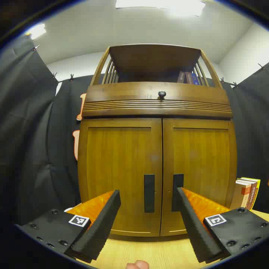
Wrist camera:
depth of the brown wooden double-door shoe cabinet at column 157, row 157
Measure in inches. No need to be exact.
14 in.

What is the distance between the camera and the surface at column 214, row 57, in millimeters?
Roughly 1686 mm from the viewpoint.

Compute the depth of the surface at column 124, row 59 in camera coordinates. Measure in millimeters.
Somewhere near 713 mm.

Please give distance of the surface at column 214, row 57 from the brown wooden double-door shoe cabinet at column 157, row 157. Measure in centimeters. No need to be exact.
Around 296 cm.

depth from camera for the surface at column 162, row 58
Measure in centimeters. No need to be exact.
Somewhere near 66 cm.

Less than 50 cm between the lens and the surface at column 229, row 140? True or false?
True

